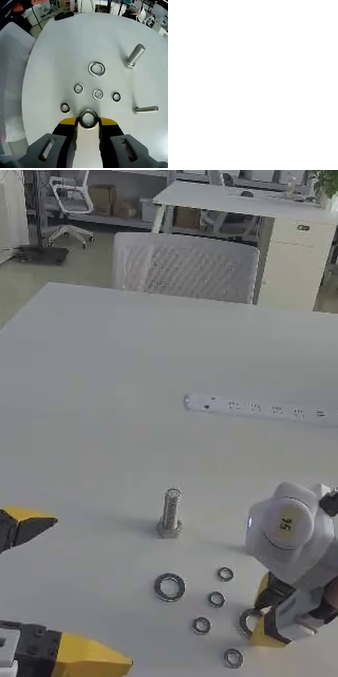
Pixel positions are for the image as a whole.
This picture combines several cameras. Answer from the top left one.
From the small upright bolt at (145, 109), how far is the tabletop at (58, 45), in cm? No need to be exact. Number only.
26
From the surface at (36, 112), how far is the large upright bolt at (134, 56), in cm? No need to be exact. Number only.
24
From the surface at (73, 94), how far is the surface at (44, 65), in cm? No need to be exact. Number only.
11
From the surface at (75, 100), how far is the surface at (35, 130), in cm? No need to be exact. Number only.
12
